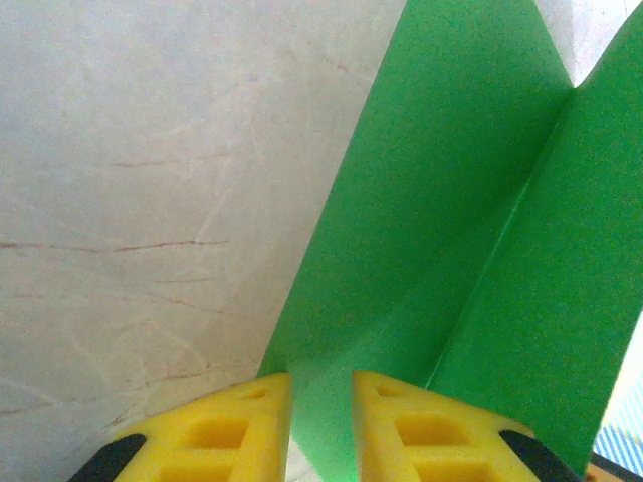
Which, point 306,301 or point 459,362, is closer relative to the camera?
point 306,301

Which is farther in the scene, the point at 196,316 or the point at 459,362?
the point at 459,362

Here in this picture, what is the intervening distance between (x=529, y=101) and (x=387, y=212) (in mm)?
60

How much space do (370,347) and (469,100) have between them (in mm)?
68

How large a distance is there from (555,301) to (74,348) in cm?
9.3

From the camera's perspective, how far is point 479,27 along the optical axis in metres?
0.084

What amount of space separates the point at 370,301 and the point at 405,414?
0.033m

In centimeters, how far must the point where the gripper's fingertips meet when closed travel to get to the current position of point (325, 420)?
2.2

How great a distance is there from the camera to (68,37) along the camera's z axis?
39mm

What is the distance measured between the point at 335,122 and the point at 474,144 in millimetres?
50

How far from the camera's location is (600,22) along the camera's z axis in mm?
126

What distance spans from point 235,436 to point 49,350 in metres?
0.035

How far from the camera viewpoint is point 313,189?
0.072 m

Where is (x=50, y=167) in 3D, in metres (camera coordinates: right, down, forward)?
(-0.029, -0.008, 0.043)

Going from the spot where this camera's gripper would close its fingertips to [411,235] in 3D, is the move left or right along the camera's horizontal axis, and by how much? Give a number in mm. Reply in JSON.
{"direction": "right", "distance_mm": 23}

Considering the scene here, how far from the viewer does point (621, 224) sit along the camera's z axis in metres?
0.076

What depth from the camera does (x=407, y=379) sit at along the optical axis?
0.427 feet

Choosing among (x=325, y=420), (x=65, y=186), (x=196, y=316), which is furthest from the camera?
(x=325, y=420)

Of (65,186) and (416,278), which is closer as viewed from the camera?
(65,186)

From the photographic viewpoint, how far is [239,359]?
7.9cm

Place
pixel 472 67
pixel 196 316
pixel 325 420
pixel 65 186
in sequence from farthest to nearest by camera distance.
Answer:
pixel 325 420 > pixel 472 67 > pixel 196 316 > pixel 65 186

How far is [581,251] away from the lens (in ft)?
0.278

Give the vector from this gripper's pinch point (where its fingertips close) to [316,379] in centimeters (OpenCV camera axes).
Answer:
(-0.1, -0.1, 0.6)

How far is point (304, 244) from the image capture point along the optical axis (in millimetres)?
77

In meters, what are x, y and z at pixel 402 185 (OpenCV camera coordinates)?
(0.019, -0.013, 0.089)

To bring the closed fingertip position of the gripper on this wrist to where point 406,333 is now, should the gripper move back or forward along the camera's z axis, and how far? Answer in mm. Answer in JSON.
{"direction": "forward", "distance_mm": 25}

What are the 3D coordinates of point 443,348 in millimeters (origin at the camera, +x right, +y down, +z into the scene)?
(45, 38, 138)
